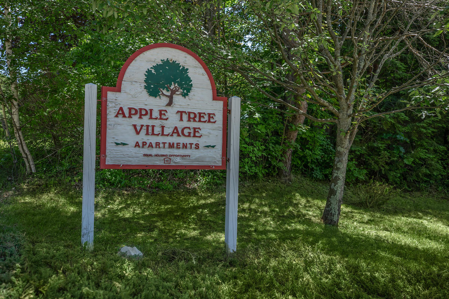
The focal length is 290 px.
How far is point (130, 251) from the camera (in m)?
3.305
